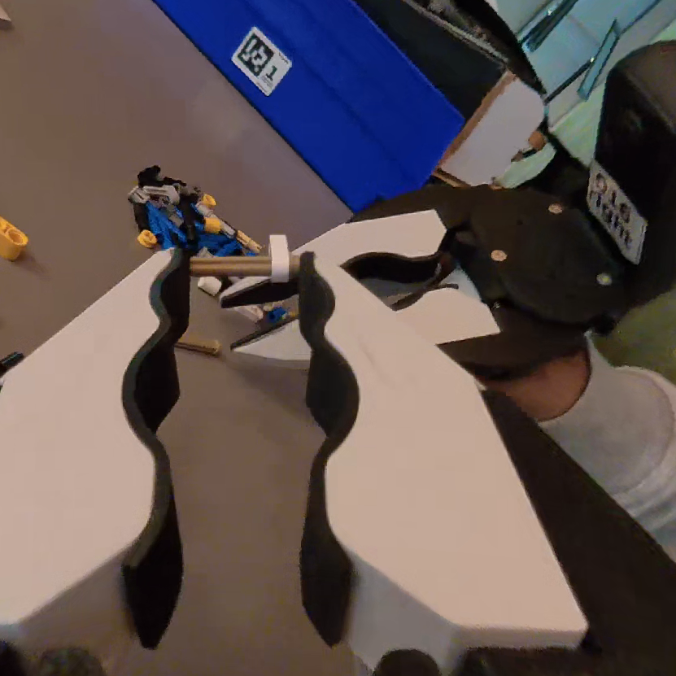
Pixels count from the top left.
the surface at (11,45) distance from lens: 0.29 metres
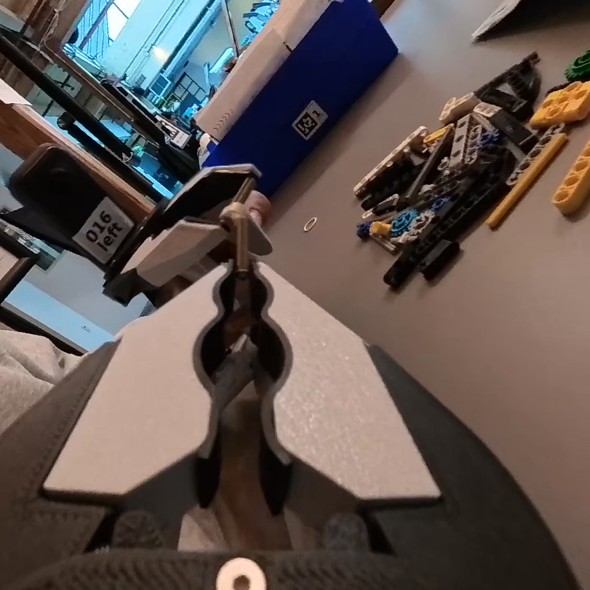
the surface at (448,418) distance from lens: 0.08 metres
